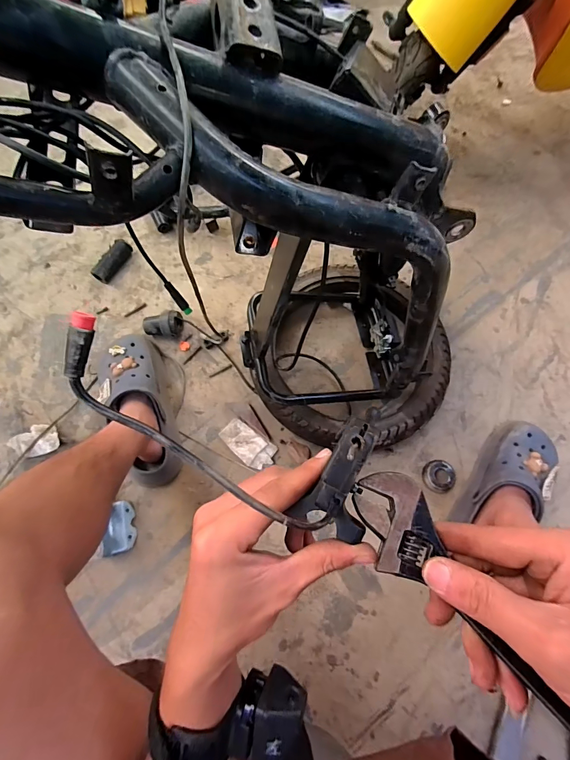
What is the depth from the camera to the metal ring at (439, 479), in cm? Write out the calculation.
Opposite edges: (421, 476), (456, 476)
Real size parallel to the image plane ≈ 6.0 cm
Size in pixels = 456 - 421 = 35 px
Focal length ≈ 350 px
Distance = focal length * real size / size in pixels = 350 * 6.0 / 35 = 60.0 cm
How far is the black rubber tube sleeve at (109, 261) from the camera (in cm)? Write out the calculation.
Opposite edges: (128, 243), (97, 280)
Real size parallel to the image plane ≈ 10.1 cm
Size in pixels = sqrt((128 - 97)^2 + (280 - 243)^2) = 48 px
Distance = focal length * real size / size in pixels = 350 * 10.1 / 48 = 73.6 cm
